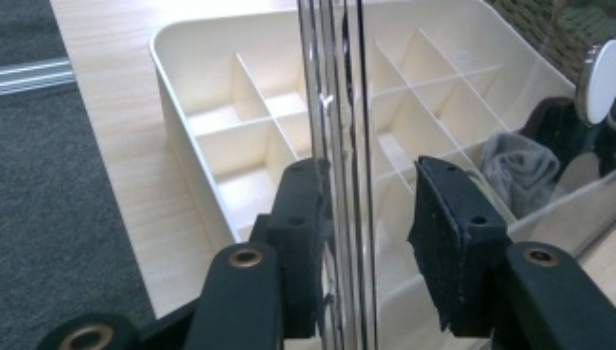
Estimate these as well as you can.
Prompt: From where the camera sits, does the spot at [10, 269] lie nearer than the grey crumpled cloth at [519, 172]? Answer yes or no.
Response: no

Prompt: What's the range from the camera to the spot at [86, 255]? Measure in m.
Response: Depth: 0.881 meters.

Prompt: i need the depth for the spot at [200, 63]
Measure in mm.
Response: I'd estimate 281 millimeters.

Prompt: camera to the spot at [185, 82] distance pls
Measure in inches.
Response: Estimated at 11.3 inches.

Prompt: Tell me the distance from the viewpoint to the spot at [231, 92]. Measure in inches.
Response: About 12.3 inches.

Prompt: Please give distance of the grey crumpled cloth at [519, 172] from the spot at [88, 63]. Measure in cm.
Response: I'd say 32.1 centimeters.

